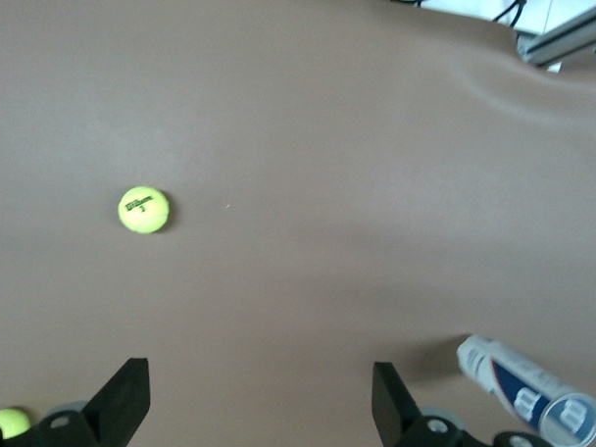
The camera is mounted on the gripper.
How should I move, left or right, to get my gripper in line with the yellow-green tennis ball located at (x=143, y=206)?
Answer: left
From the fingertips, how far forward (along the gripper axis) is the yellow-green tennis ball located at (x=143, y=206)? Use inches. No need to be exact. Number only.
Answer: 15
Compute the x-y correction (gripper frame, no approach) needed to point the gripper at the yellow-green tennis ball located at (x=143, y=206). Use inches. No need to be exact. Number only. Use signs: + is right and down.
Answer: [-7, -3]
